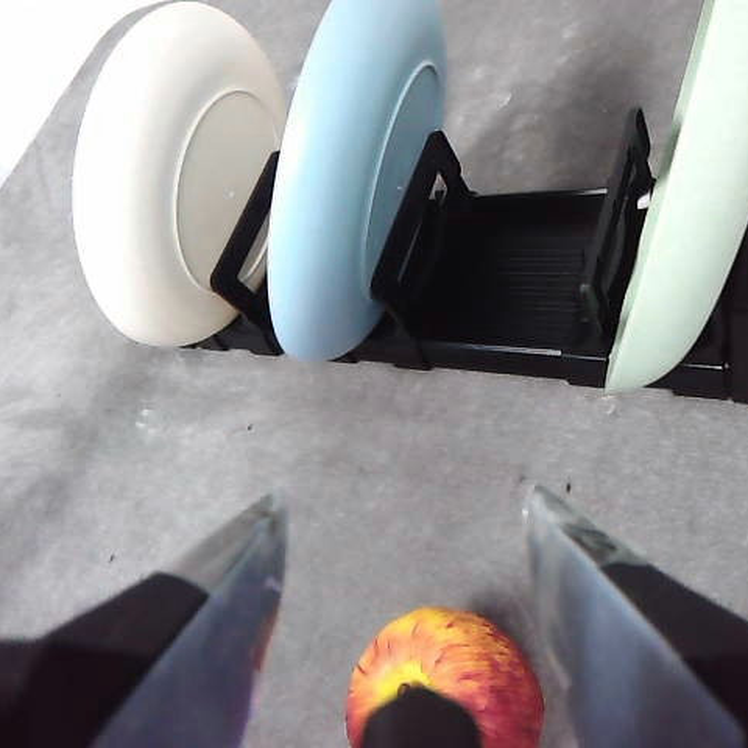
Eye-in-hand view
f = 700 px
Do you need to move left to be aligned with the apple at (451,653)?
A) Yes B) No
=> B
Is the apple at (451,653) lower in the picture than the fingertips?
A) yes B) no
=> A
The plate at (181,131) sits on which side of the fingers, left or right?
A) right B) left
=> B
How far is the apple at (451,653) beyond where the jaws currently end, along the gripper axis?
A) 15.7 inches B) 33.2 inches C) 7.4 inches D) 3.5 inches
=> D
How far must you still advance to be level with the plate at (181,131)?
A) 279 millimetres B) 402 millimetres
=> A
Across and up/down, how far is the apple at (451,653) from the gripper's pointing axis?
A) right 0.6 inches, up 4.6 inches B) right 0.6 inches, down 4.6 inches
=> B
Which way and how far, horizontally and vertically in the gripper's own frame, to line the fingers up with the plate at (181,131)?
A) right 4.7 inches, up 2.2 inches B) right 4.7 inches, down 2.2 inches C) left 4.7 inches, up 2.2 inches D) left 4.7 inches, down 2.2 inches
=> C
